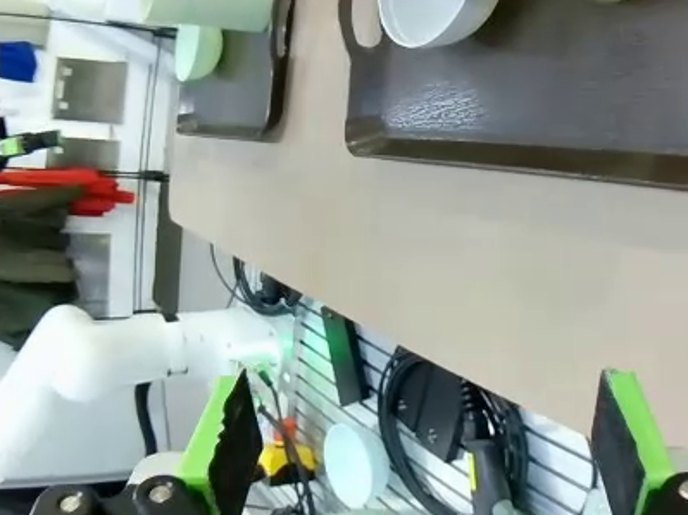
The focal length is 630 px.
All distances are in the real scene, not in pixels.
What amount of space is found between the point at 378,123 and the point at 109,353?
1.875 feet

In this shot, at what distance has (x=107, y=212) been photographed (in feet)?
13.293

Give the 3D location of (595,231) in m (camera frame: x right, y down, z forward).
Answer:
(0.153, -0.015, 0.361)

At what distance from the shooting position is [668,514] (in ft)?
0.268

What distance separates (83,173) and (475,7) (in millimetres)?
3888

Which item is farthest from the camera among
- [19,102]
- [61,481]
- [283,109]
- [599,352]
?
[61,481]

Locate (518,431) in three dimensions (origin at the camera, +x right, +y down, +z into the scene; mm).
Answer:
(172, 178, 600)

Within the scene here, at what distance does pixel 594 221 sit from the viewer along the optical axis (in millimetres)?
362

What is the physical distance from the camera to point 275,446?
98.1 cm

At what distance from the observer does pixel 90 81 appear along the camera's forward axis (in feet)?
12.858

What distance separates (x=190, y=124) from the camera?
0.996 meters

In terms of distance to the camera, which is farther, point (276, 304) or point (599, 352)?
point (276, 304)

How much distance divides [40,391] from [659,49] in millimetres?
883

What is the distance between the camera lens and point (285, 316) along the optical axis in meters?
1.018

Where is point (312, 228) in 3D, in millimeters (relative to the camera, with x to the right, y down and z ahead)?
(-33, -31, 665)

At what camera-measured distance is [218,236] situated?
3.010ft

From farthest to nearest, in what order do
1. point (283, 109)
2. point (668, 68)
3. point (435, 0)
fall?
point (283, 109), point (435, 0), point (668, 68)

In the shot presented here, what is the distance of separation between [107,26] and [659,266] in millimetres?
4246

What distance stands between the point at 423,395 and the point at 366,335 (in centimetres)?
15.5

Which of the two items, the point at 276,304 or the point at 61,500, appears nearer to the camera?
the point at 61,500

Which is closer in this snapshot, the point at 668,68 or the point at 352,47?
the point at 668,68

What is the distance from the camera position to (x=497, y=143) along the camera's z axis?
0.423 m

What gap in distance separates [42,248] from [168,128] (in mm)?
1228
